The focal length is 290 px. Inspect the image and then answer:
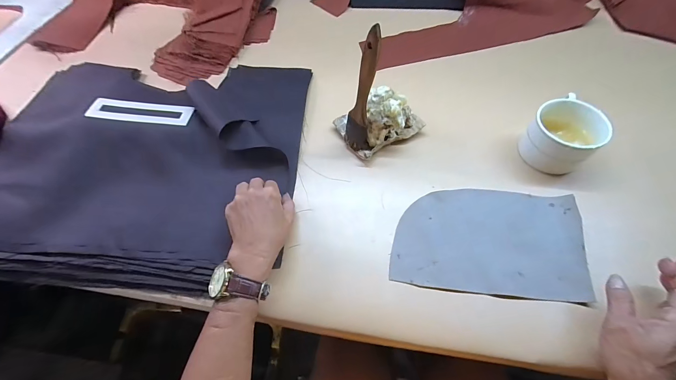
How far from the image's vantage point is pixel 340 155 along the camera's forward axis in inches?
17.88

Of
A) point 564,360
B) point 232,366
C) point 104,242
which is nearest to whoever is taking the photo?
point 232,366

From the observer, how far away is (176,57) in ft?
1.933

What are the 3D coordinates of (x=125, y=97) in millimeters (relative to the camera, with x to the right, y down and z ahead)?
(-352, -154, 478)

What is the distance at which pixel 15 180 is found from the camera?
42.5 centimetres

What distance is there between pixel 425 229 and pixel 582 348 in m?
0.195

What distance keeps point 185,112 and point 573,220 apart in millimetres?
563

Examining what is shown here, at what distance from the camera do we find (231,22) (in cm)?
61.6

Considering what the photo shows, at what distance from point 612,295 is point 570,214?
10.7 centimetres

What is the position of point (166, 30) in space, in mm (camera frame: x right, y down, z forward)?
(-408, -380, 686)

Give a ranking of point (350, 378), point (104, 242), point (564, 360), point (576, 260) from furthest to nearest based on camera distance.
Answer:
point (350, 378) > point (104, 242) > point (576, 260) > point (564, 360)

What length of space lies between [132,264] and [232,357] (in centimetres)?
19.1

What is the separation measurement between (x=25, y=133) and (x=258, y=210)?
16.99 inches

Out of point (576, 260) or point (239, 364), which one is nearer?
point (239, 364)

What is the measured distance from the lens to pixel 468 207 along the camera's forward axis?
394 millimetres

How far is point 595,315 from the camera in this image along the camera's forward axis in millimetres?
305

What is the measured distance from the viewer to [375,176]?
1.417 feet

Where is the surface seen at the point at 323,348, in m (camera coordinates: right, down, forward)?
(-0.022, 0.254, 0.464)

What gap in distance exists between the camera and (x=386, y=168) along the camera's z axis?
438 mm

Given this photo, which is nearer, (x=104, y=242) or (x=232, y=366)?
(x=232, y=366)

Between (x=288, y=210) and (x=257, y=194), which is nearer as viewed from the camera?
(x=257, y=194)

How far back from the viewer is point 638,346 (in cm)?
25.5

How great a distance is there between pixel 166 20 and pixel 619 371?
98.0 centimetres
